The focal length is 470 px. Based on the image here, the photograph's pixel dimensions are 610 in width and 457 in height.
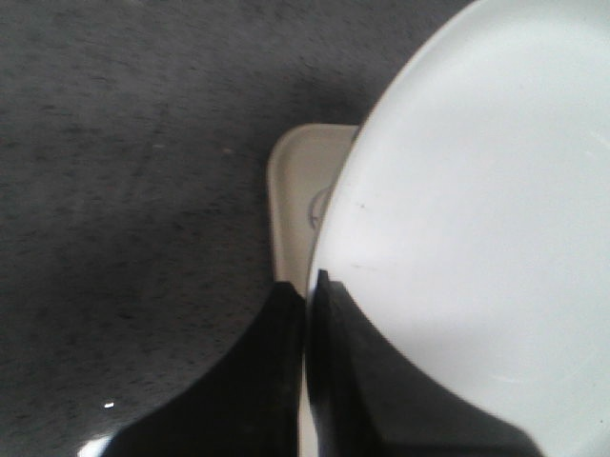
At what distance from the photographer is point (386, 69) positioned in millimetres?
343

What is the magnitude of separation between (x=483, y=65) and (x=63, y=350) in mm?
211

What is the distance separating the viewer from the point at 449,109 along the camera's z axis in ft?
0.460

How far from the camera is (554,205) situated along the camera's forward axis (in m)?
0.163

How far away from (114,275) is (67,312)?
26 mm

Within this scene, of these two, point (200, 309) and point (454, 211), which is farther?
point (200, 309)

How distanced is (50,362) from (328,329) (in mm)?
173

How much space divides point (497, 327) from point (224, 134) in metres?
0.180

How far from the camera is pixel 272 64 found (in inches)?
11.85

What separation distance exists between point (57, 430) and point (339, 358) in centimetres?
18.4

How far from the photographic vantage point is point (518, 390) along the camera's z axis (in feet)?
0.581

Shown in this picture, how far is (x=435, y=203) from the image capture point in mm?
146

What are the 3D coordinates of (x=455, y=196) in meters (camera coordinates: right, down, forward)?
(0.047, -0.003, 0.149)

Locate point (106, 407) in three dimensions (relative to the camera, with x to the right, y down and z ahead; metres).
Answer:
(-0.093, 0.093, 0.219)

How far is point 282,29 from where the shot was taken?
0.311 m

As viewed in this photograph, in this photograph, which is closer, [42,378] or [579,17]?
[579,17]

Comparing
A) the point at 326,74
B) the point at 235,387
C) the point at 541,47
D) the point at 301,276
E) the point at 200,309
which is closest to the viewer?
the point at 235,387

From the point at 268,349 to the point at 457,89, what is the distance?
0.318 ft

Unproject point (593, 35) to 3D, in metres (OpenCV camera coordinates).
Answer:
(0.094, -0.056, 0.154)

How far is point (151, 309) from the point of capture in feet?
0.777

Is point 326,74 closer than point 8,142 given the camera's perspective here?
No

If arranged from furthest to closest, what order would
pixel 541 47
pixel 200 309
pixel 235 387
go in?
pixel 200 309 → pixel 541 47 → pixel 235 387

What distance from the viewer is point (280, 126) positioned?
293 millimetres
